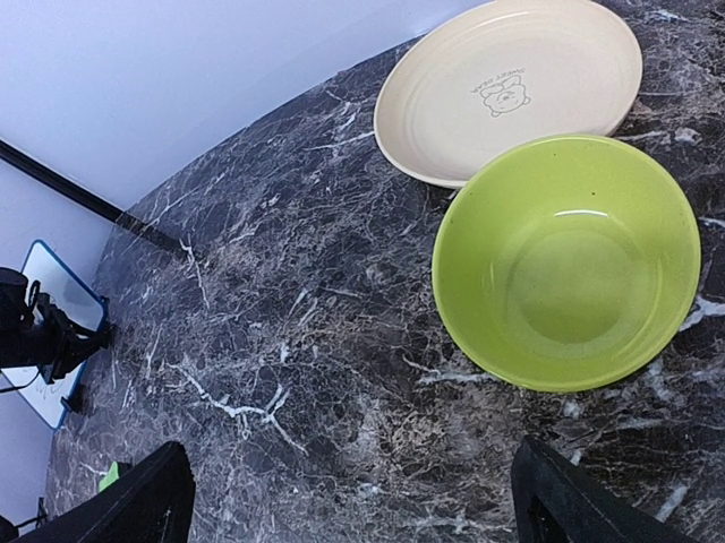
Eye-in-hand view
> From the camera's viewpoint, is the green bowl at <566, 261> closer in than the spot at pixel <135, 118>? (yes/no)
Yes
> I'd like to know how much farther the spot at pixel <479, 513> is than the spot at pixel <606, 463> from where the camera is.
The additional distance from the camera to the spot at pixel <479, 513>, beyond the spot at pixel <606, 463>, is 2.4 cm.
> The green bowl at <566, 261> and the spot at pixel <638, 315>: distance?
The segment joining the green bowl at <566, 261> and the spot at pixel <638, 315> has a length of 4.5 cm.
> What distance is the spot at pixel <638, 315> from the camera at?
The camera sees the spot at pixel <638, 315> at a depth of 13.6 cm.
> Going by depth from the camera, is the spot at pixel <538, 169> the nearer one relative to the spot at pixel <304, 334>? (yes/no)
Yes
